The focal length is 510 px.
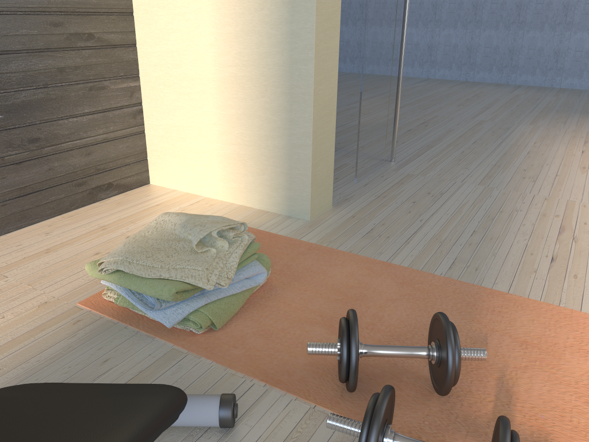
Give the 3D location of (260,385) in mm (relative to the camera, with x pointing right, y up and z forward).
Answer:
(-75, -367, 1136)

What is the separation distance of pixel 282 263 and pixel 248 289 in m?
0.27

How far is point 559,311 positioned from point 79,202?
181 cm

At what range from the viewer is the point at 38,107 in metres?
1.89

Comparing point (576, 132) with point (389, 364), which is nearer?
point (389, 364)

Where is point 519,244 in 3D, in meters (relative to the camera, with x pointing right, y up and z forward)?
(0.82, -0.09, 1.86)

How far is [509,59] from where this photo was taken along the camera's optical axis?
6.21 m

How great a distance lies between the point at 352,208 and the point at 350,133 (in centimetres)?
91

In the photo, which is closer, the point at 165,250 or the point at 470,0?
the point at 165,250

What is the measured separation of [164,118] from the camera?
227 centimetres

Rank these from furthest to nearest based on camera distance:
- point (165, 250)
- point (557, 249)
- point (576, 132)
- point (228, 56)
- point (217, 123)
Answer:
point (576, 132), point (217, 123), point (228, 56), point (557, 249), point (165, 250)

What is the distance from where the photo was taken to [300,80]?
6.13ft

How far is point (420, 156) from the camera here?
9.83ft

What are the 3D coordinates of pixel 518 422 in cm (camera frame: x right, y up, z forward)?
(46, -41, 104)

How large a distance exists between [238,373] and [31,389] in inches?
17.2

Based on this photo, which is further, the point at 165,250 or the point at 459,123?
the point at 459,123

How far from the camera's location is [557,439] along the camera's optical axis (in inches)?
39.3

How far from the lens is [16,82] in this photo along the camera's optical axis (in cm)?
180

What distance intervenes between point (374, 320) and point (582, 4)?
5868 mm

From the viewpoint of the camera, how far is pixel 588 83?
19.3 ft

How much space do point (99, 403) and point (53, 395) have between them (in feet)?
0.39

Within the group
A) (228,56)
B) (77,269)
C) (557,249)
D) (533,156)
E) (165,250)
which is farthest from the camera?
(533,156)

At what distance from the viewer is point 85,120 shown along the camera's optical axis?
81.7 inches
